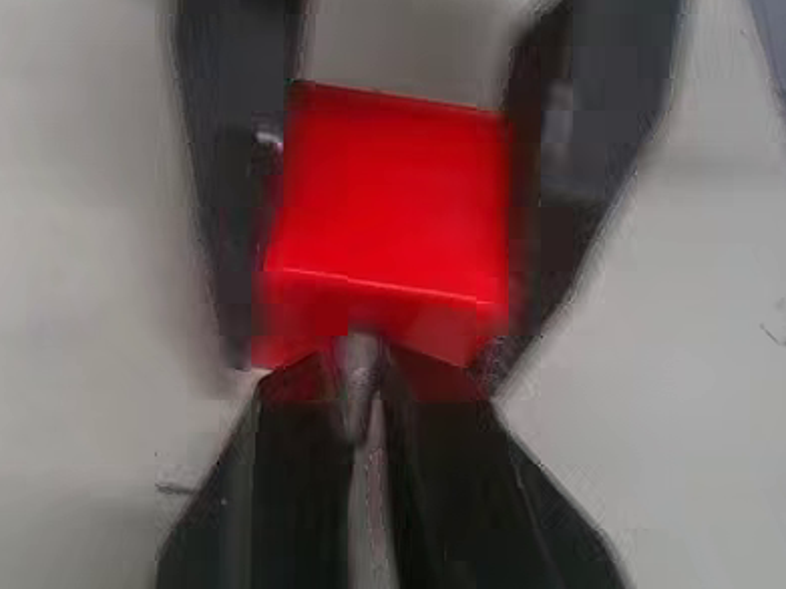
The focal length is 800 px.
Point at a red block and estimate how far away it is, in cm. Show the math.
Location: (388, 228)
Edge pixels: (272, 223), (506, 239)
Size in pixels = √((506 − 272)² + (239 − 223)²) = 235 px
Actual size ≈ 2.7 cm
Distance from the camera = focal length × actual size ÷ size in pixels = 800 × 2.7 ÷ 235 = 9.2 cm
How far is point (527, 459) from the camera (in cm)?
7.4
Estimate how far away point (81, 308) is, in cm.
11.3
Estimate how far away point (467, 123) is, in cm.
9.9
